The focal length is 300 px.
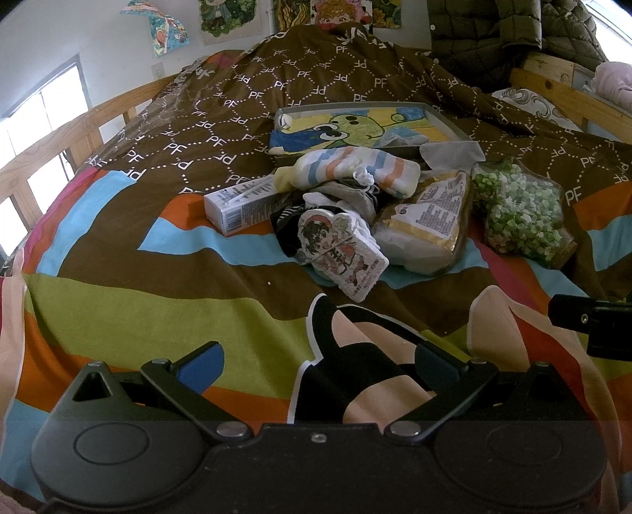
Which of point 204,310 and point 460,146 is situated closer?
point 204,310

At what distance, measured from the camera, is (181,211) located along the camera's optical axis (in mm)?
347

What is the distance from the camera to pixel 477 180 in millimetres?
330

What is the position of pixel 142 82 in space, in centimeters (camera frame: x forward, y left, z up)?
(100.8, 85.5, 92.4)

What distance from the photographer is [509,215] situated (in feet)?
0.951

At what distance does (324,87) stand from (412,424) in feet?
2.430

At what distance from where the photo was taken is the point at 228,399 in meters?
0.177

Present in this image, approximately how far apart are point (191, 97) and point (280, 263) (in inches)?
29.72

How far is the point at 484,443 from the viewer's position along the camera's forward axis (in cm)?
4.9

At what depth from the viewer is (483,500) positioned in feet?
0.115

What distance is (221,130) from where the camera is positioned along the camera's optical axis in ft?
1.667

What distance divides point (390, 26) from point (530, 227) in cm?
116.1

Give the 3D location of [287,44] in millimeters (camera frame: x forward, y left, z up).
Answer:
(673, 98, 676)

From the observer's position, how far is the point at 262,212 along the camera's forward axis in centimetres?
37.1

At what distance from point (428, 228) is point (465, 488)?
0.248 meters

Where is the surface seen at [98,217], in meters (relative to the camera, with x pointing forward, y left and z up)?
(0.278, 0.267, 0.069)

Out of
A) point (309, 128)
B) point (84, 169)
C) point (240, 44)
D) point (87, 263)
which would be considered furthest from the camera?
point (240, 44)

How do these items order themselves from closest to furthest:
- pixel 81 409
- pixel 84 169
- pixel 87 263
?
pixel 81 409 → pixel 87 263 → pixel 84 169

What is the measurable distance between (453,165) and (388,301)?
0.281 m

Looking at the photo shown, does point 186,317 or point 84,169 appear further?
point 84,169

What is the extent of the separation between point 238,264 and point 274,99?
0.513m

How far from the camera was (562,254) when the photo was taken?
0.863 feet

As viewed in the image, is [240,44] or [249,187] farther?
[240,44]
